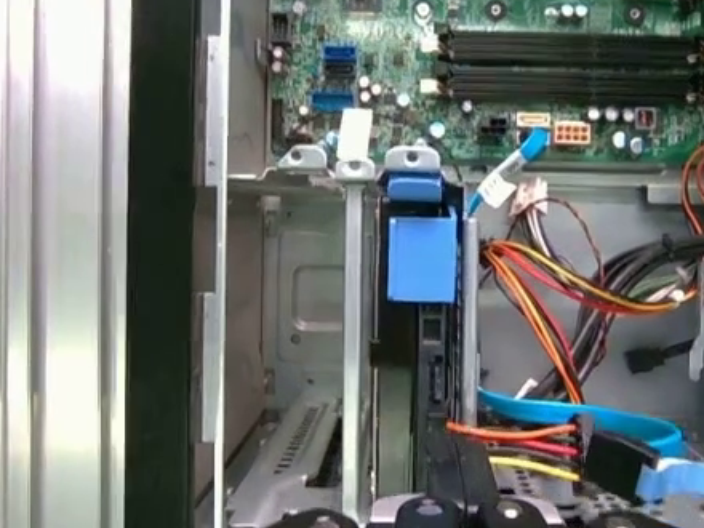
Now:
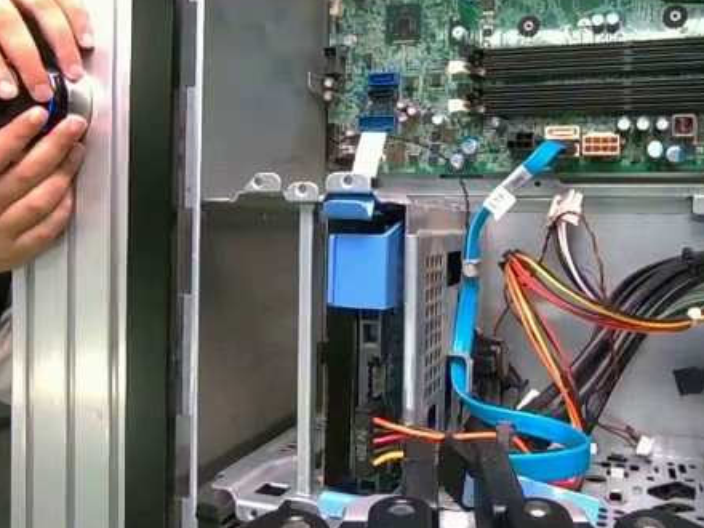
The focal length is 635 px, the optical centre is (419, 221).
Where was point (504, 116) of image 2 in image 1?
[473, 100]
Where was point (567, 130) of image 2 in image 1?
[537, 117]
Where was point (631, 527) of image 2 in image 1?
on the gripper
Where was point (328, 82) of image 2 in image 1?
[278, 52]
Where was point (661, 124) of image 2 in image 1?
[627, 115]
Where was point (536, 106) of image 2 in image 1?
[505, 92]
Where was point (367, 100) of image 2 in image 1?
[319, 74]
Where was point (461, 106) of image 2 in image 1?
[434, 87]
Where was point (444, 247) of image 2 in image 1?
hidden
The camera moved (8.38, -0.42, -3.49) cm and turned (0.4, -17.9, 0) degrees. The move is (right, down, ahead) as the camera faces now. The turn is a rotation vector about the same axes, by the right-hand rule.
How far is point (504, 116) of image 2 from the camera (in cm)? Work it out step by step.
In image 1: (473, 100)
Lens distortion: small
With the camera's turn undone = (473, 100) rotated by (-0.4, 17.9, 0) degrees = (685, 95)
Shift in x = 685 − 504 = 181 px
Pixels from centre = 685 − 419 = 266 px
Depth = (focal length × move right − pixels from centre × move ahead) / shift = (635 × 8.38 − 266 × (-3.49)) / 181 = (5321.3 − (-928.34)) / 181 = 6249.64 / 181 = 34.5 cm
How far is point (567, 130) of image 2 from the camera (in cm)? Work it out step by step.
In image 1: (537, 117)
Lens distortion: small
With the camera's turn undone = (537, 117) rotated by (-0.4, 17.9, 0) degrees = (762, 110)
Shift in x = 762 − 567 = 195 px
Pixels from centre = 762 − 419 = 343 px
Depth = (focal length × move right − pixels from centre × move ahead) / shift = (635 × 8.38 − 343 × (-3.49)) / 195 = (5321.3 − (-1197.07)) / 195 = 6518.37 / 195 = 33.4 cm
